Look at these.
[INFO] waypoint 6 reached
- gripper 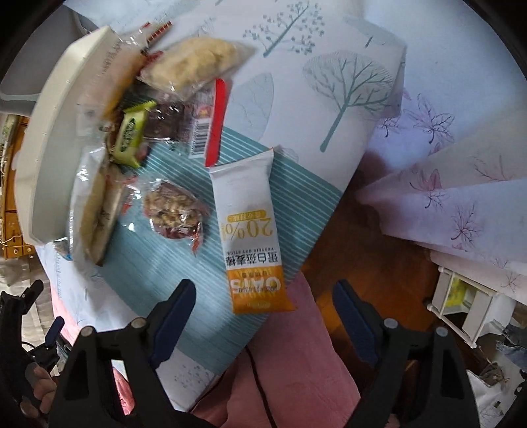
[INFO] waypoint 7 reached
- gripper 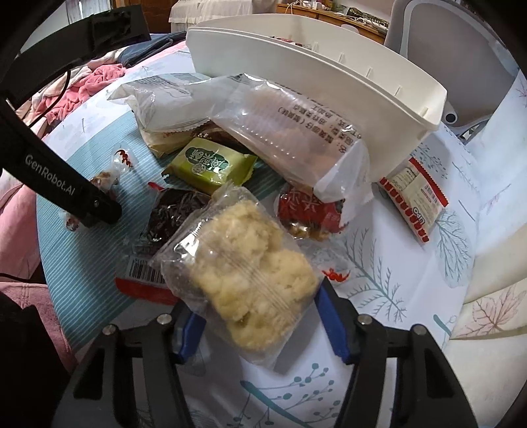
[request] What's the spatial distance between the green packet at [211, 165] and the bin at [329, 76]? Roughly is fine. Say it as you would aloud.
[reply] One hundred twelve millimetres.
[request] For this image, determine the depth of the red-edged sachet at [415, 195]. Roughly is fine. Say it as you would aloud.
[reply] One hundred fifty millimetres.
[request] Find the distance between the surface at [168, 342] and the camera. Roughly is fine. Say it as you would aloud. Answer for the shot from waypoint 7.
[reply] Sixty-four millimetres.
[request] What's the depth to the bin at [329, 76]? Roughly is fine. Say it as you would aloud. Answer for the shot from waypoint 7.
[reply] One hundred ten millimetres.
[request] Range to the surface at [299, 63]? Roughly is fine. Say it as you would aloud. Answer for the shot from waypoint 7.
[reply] One hundred eighteen millimetres.
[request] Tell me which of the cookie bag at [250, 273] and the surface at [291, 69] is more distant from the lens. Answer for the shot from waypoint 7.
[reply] The surface at [291, 69].
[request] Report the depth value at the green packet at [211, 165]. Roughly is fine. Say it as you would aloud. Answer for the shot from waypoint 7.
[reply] One hundred forty-two millimetres.
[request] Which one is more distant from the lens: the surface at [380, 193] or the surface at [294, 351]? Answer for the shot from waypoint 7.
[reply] The surface at [380, 193].
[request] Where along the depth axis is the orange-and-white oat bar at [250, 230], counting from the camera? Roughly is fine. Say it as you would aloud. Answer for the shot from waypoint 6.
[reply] One hundred forty-one millimetres.
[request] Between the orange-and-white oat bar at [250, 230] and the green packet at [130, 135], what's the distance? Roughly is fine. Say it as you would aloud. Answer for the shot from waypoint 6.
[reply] One hundred fifty-six millimetres.
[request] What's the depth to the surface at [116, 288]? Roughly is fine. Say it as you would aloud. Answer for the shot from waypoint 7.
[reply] One hundred seventeen millimetres.
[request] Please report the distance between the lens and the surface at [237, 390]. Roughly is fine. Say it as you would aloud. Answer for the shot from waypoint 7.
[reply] Ninety-nine millimetres.
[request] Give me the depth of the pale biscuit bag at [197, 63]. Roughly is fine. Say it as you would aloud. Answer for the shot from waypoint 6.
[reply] One hundred eighteen millimetres.
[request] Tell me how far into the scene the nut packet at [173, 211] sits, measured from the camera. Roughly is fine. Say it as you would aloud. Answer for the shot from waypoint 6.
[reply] One hundred forty-three millimetres.
